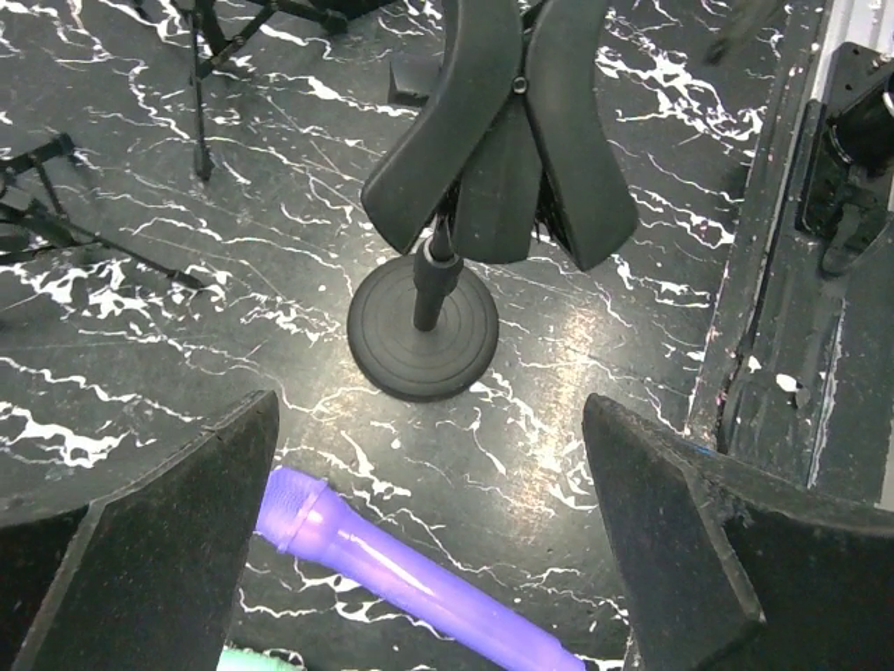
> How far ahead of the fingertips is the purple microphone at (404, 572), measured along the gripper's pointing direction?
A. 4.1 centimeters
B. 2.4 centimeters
B
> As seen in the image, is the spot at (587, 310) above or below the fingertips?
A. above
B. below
A
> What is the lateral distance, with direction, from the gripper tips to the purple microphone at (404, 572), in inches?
0.7 inches to the left.
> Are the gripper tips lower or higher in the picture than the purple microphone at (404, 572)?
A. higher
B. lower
A
